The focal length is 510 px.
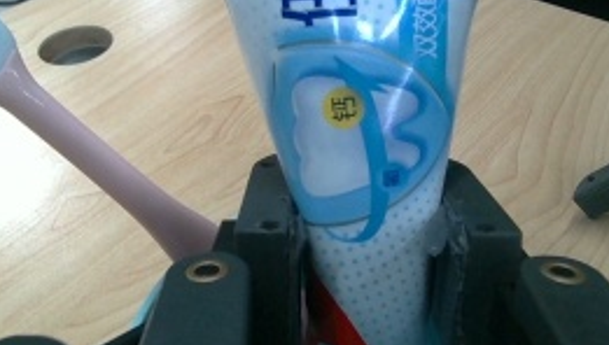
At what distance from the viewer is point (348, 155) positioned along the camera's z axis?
0.259 feet

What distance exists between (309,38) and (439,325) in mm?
53

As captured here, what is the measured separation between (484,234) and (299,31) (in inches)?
1.61

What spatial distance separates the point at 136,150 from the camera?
11.08 inches

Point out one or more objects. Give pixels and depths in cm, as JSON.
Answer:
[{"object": "upright tube", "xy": [360, 99], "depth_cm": 7.6}]

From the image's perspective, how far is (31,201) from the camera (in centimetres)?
25.7

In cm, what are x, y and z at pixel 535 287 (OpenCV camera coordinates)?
(3.3, 1.6, 6.9)

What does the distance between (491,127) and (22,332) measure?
25.3 centimetres

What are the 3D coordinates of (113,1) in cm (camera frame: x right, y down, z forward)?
(-14.6, -13.1, 40.1)

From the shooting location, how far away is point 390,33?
7.4cm

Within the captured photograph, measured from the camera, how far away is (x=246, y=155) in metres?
0.277

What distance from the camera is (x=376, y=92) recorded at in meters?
0.076

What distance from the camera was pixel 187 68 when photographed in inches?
13.18

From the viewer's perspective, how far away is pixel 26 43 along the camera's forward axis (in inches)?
14.20

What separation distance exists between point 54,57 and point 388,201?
0.349m

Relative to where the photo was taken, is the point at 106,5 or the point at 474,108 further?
the point at 106,5

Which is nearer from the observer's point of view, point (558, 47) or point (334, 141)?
point (334, 141)

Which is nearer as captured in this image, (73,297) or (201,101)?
(73,297)
